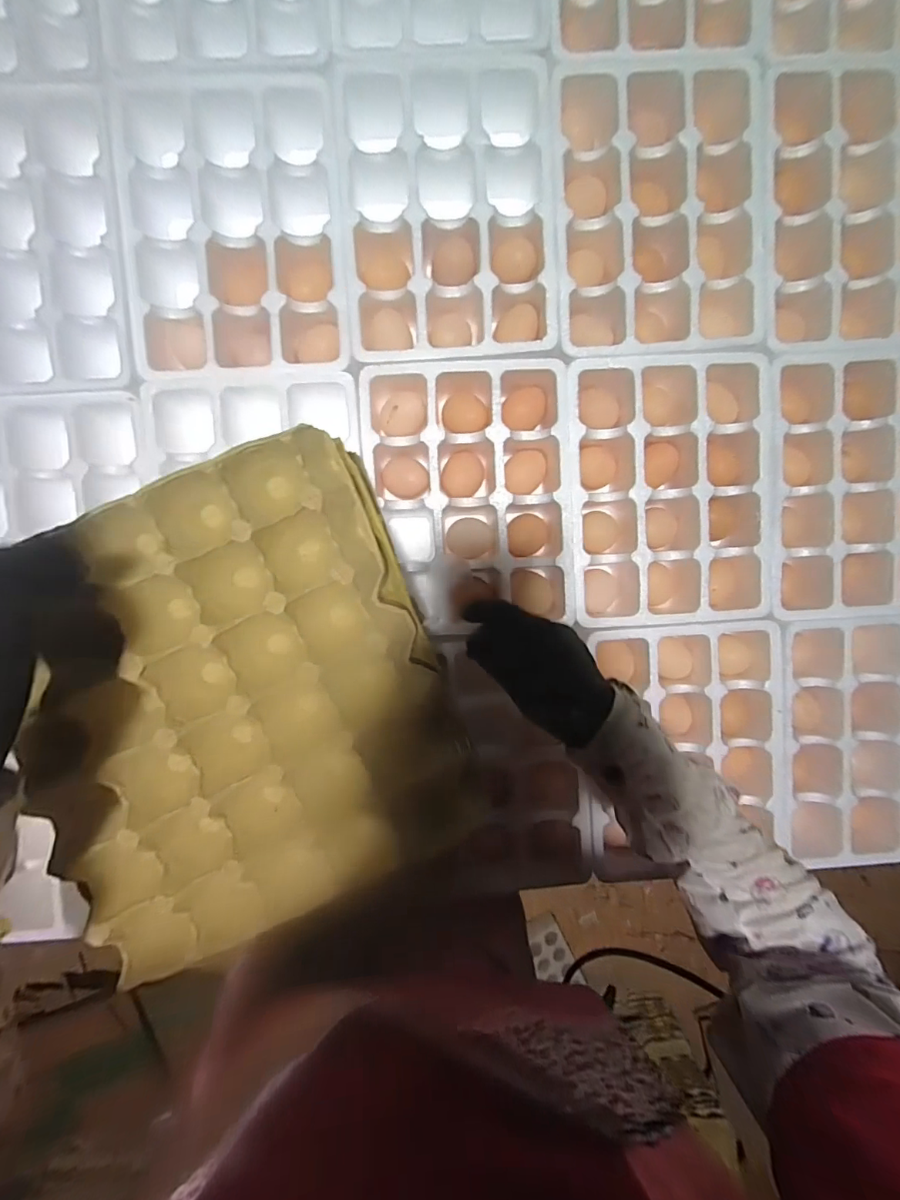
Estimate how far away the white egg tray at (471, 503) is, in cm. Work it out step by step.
Edges: (435, 360), (435, 626)
True size ≈ 25.6 cm
Size in pixels = 626 − 360 = 266 px
Focal length ≈ 480 px
Distance from the camera = focal length × true size / size in pixels = 480 × 25.6 / 266 = 46.2 cm
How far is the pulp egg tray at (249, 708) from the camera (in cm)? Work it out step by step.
Edges: (135, 491), (309, 911)
True size ≈ 30.8 cm
Size in pixels = √((309 − 135)² + (911 − 491)²) = 455 px
Distance from the camera = focal length × true size / size in pixels = 480 × 30.8 / 455 = 32.5 cm
